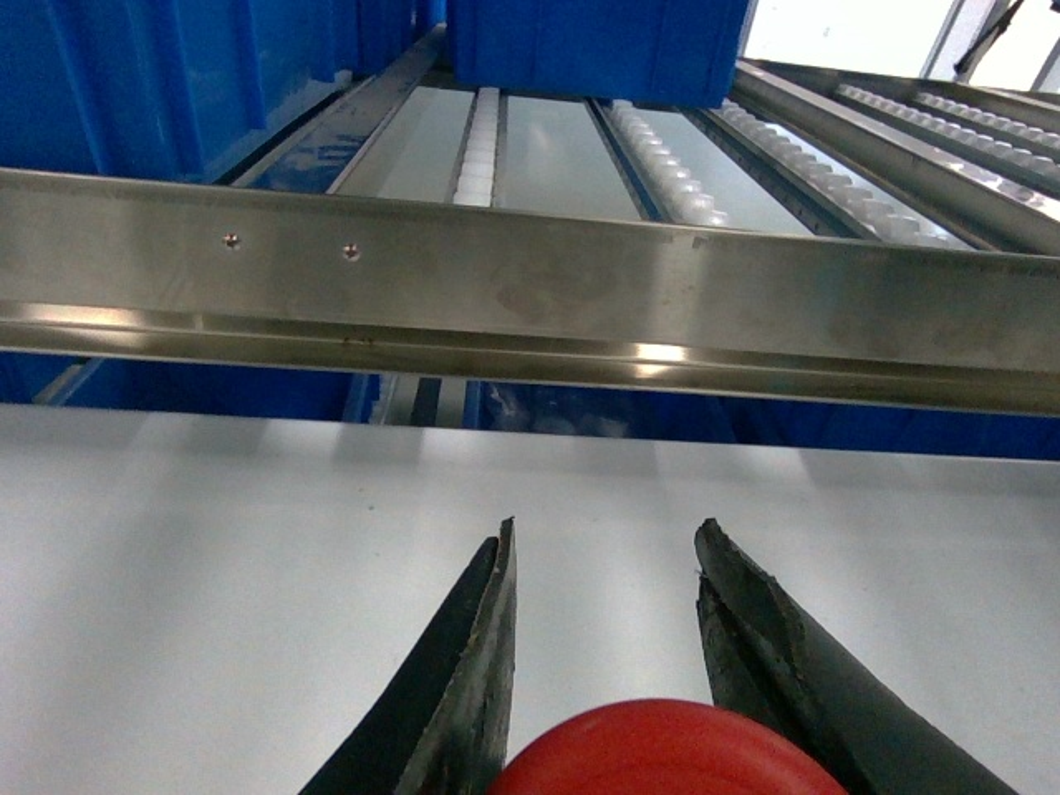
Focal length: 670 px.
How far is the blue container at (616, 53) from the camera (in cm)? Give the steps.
Actual size ≈ 32.2 cm
Edge pixels: (451, 53), (736, 53)
Apparent size = 736 - 451 = 285 px
Depth = focal length · actual size / apparent size = 670 · 32.2 / 285 = 75.7 cm
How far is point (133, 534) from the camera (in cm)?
37.3
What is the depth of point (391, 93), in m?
0.567
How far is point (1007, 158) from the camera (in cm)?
79.3
